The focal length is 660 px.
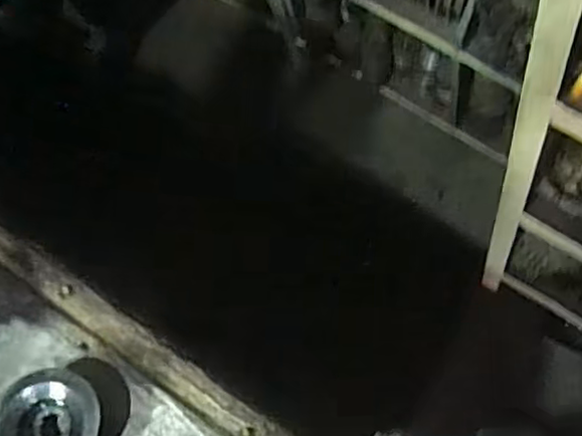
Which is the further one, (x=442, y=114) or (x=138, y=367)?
(x=442, y=114)

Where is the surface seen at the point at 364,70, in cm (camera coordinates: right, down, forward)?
(16.9, -31.8, 144.7)

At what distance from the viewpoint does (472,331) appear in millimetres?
1424

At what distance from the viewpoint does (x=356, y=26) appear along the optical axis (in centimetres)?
141.1

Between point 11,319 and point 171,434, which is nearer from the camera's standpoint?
point 171,434

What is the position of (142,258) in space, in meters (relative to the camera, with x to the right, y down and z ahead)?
(-0.337, 0.101, 1.746)

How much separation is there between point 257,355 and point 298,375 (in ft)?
0.378

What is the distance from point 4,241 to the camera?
63.6 cm

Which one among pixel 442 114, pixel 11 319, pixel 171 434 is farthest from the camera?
pixel 442 114

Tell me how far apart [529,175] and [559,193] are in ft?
0.322

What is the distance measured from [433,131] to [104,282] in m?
0.862

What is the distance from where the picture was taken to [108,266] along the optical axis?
173.4 centimetres

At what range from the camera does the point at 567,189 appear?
2.894ft

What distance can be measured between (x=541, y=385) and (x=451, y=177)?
50.5 cm

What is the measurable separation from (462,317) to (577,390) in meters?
0.299

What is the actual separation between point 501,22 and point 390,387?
0.925 m

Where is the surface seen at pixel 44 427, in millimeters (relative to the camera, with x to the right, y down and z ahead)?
(-173, 156, 544)

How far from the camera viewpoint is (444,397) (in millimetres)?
1461

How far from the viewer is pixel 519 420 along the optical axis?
4.585 ft

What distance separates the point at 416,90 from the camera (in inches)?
55.47

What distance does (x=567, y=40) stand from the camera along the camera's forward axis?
1.826 feet

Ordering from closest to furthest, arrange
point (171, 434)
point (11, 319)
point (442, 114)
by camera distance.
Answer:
1. point (171, 434)
2. point (11, 319)
3. point (442, 114)
